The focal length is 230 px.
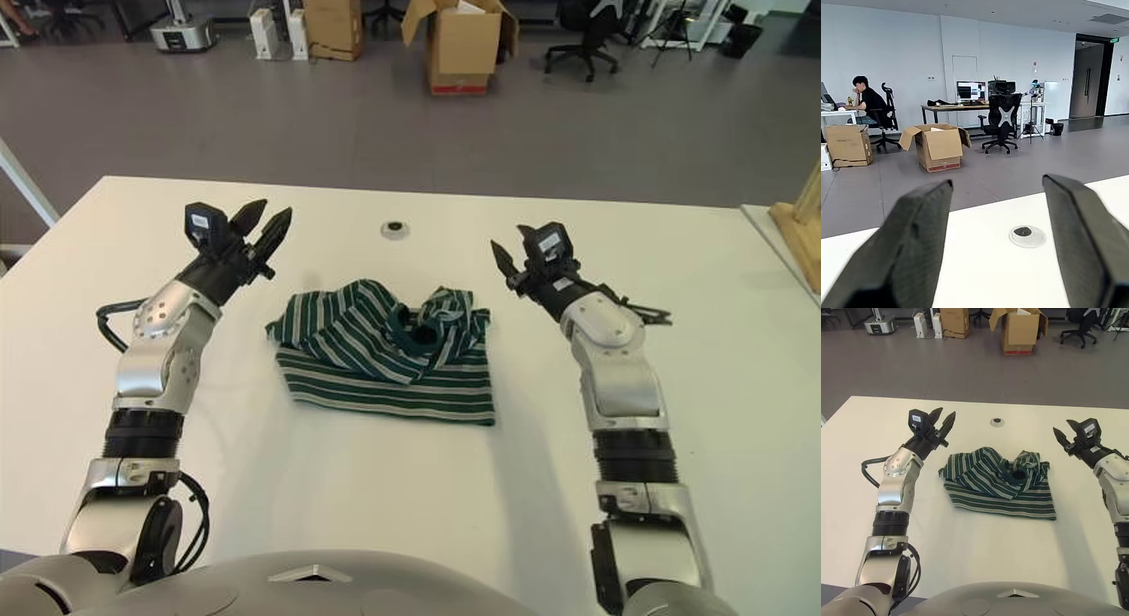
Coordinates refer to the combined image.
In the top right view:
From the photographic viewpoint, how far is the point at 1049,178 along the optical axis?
0.287 feet

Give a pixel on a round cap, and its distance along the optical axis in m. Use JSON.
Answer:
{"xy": [1026, 237], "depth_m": 0.387}

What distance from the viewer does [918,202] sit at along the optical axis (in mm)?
71

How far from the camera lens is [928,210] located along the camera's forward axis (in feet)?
0.242

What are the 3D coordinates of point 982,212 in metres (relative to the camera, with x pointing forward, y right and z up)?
(0.470, 0.016, -0.123)

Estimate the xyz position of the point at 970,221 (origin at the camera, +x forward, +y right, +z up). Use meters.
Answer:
(0.435, -0.009, -0.131)

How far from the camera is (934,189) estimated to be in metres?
0.082

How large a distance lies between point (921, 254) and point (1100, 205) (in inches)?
2.19

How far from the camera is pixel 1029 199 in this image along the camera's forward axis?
524mm

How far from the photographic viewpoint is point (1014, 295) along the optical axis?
274 millimetres

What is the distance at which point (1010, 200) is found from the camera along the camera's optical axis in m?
0.511

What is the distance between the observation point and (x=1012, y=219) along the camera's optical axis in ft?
1.454

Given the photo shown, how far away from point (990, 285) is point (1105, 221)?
0.275 meters
